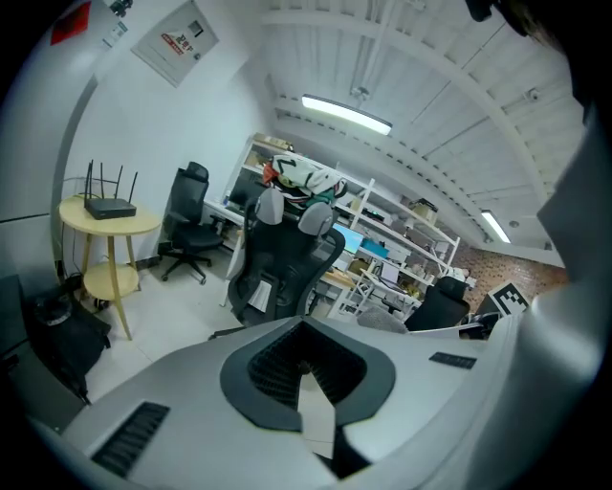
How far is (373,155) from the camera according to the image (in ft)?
8.225

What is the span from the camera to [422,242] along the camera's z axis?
2.443 metres

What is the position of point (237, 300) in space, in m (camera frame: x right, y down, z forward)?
(-0.375, 0.340, 0.745)

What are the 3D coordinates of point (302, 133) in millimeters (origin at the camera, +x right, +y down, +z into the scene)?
(-17, -2228, 2561)

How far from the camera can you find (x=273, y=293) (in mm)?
694

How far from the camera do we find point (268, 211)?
0.470 metres

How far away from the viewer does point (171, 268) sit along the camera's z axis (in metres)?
1.108

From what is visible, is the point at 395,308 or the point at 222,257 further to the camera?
the point at 222,257

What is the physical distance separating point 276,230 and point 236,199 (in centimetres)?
156.9

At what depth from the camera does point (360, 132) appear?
2.234 metres

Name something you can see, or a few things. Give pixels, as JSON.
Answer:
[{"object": "router", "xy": [107, 205]}]

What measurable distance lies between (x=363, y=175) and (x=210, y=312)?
361.4 centimetres

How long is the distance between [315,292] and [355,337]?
2.900 feet

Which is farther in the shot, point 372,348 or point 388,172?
point 388,172

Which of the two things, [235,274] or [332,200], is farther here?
[235,274]

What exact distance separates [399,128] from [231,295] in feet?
9.872

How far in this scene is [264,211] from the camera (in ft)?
1.551

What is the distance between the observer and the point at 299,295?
2.425 feet
